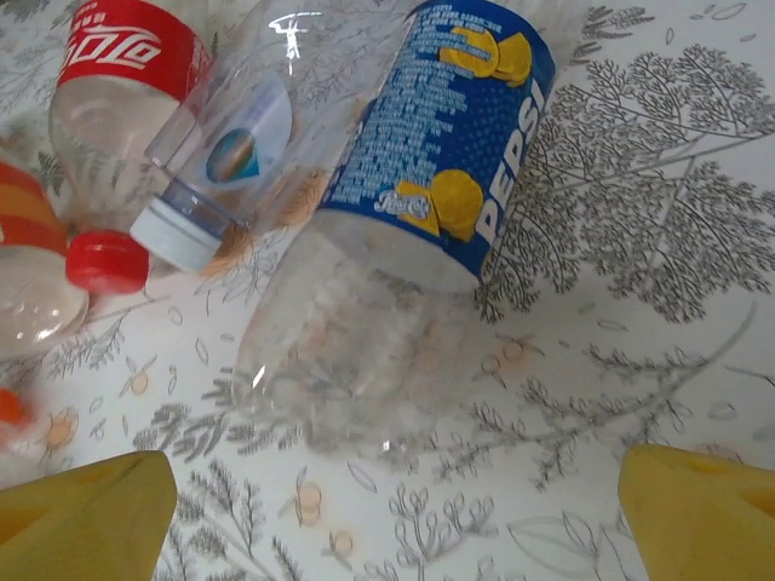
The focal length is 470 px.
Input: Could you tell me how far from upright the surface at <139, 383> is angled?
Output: 90°.
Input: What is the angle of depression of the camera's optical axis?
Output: 63°.
